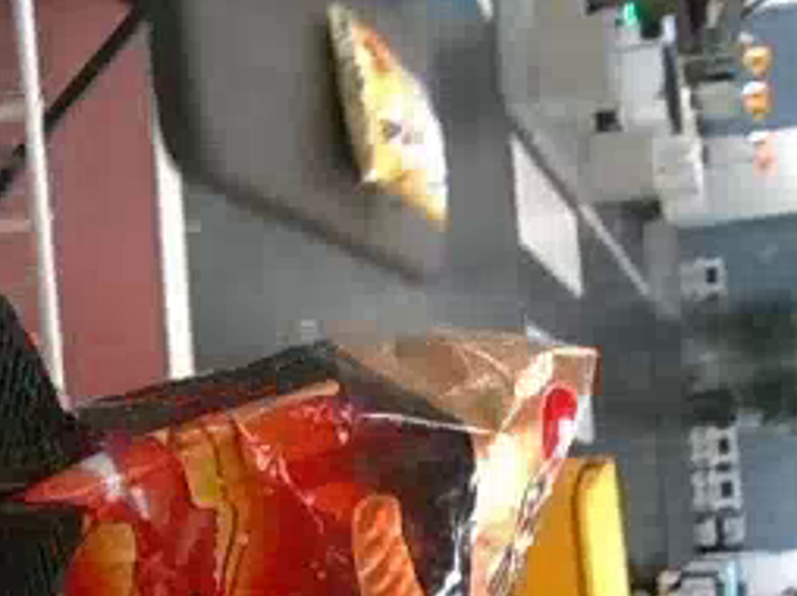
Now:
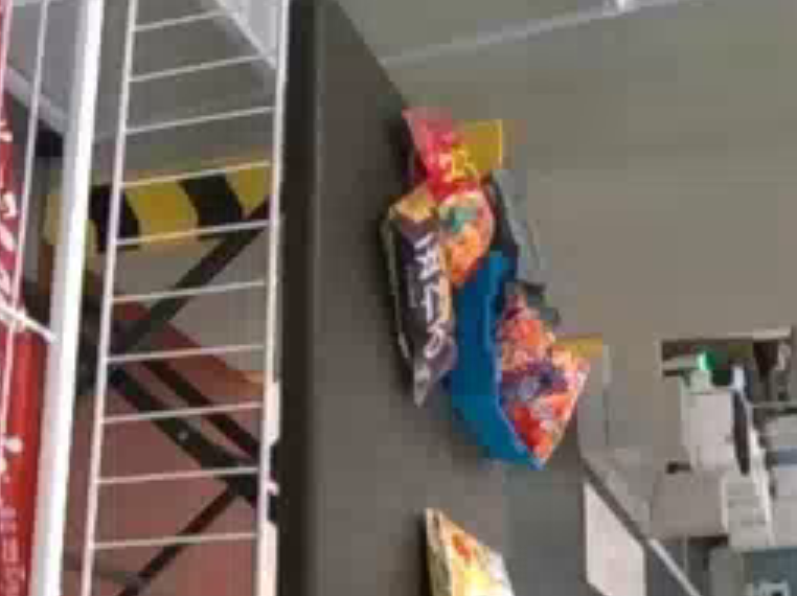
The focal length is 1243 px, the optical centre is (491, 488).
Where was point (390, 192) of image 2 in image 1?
out of view
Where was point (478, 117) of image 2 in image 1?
out of view
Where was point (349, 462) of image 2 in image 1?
out of view
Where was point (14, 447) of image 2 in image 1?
out of view
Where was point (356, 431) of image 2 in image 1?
out of view
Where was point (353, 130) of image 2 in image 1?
out of view
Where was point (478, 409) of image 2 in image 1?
out of view
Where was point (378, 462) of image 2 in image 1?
out of view
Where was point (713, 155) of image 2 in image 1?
out of view
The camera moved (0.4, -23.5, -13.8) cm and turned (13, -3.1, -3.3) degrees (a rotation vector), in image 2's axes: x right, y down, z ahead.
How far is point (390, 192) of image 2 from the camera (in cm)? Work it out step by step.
In image 1: out of view, so can't triangulate
Depth by eye ~ 149.4 cm
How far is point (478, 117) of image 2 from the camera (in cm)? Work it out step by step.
In image 1: out of view, so can't triangulate
Depth by eye ~ 184.7 cm
